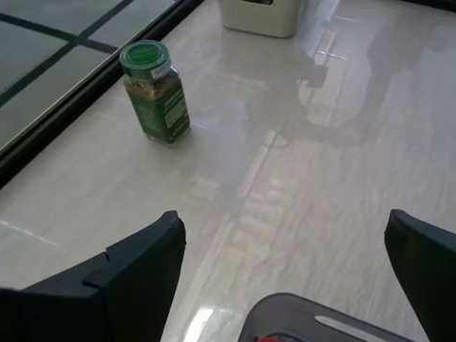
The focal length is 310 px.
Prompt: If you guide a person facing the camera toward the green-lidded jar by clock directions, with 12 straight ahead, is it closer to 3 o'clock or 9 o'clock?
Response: 3 o'clock

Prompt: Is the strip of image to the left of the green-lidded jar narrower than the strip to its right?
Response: yes

